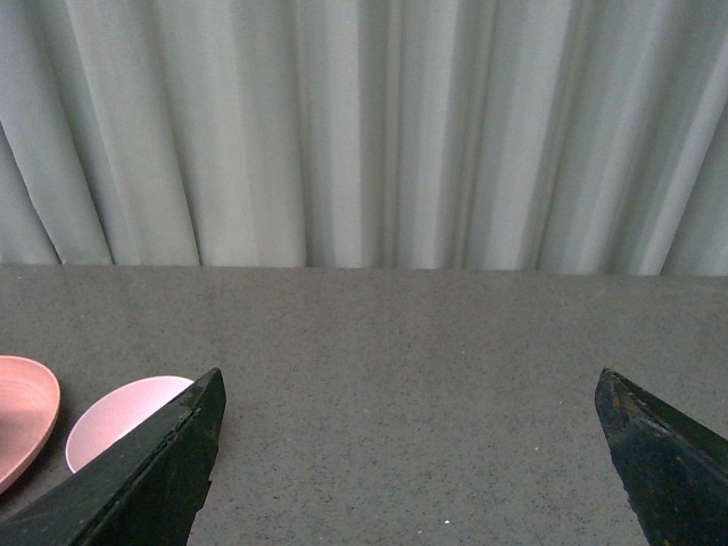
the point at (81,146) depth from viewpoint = 658 mm
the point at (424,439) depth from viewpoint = 441 mm
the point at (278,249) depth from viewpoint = 728 mm
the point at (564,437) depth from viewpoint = 443 mm
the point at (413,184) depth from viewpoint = 696 mm
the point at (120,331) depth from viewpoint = 592 mm
